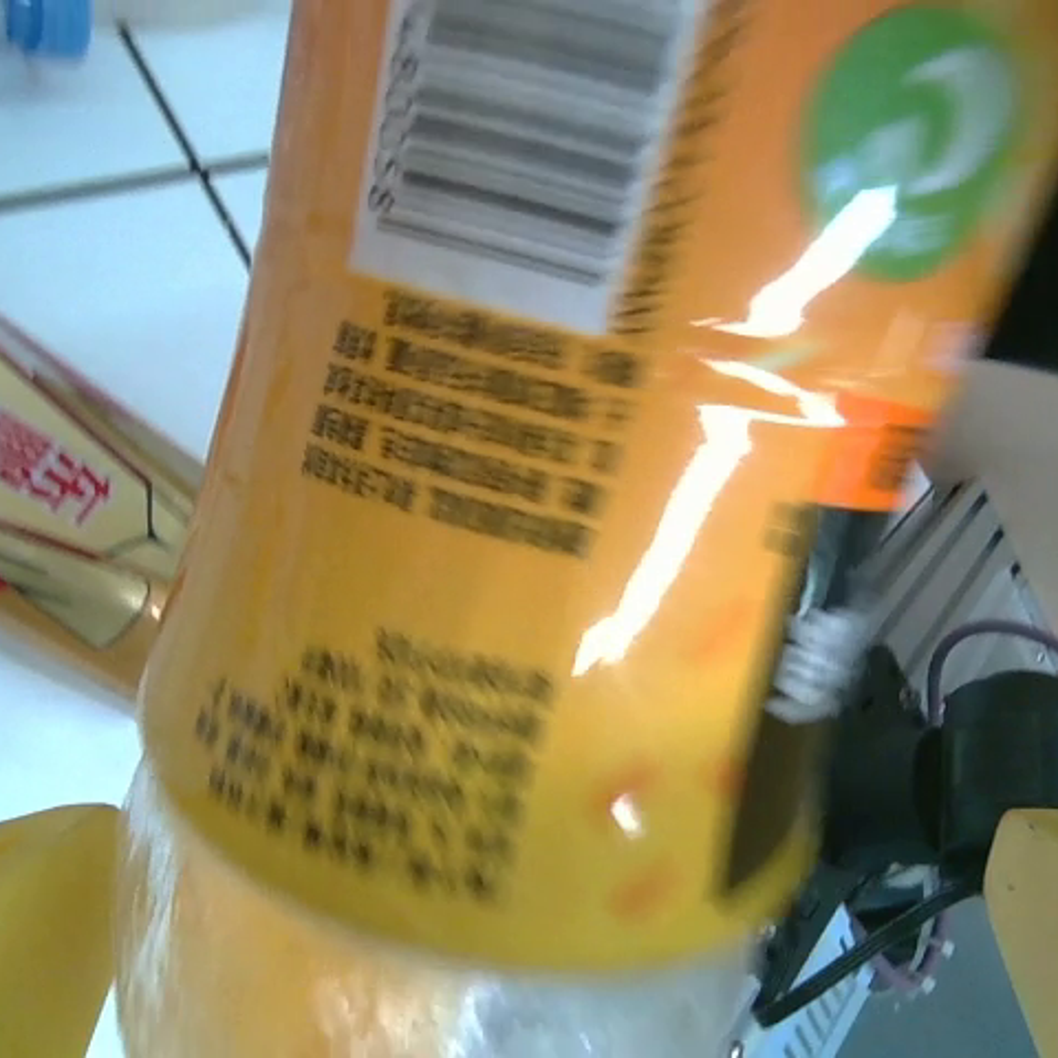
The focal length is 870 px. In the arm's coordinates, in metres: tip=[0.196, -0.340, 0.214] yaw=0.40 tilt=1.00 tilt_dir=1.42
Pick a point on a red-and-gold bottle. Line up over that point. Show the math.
Red-and-gold bottle: at (3, 474)
Where the gripper would land: (562, 851)
Offset right in the image ≈ -0.048 m
Offset up in the image ≈ 0.078 m
Image right, in the arm's axes = (cos(yaw), sin(yaw)) = (cos(0.40), sin(0.40)) = (0.921, 0.389)
Image up, in the arm's axes = (-sin(yaw), cos(yaw)) = (-0.389, 0.921)
Move = offset right × image right + offset up × image up = -0.048 × (0.921, 0.389) + 0.078 × (-0.389, 0.921) = (-0.075, 0.053) m
Goal = tip + move = (0.196, -0.340) + (-0.075, 0.053) = (0.121, -0.287) m
Length of the move = √((-0.075)² + 0.053²) = 0.092 m
Already lined up (within 0.02 m)? 0.092 ≥ 0.02, so no
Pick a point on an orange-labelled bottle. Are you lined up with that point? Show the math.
Orange-labelled bottle: at (510, 508)
Where the gripper would land: (562, 851)
Offset right in the image ≈ -0.033 m
Offset up in the image ≈ 0.022 m
Image right, in the arm's axes = (cos(yaw), sin(yaw)) = (cos(0.40), sin(0.40)) = (0.921, 0.389)
Image up, in the arm's axes = (-sin(yaw), cos(yaw)) = (-0.389, 0.921)
Move = offset right × image right + offset up × image up = -0.033 × (0.921, 0.389) + 0.022 × (-0.389, 0.921) = (-0.039, 0.007) m
Goal = tip + move = (0.196, -0.340) + (-0.039, 0.007) = (0.157, -0.333) m
Length of the move = √((-0.039)² + 0.007²) = 0.040 m
Lined up (within 0.02 m)? 0.040 ≥ 0.02, so no
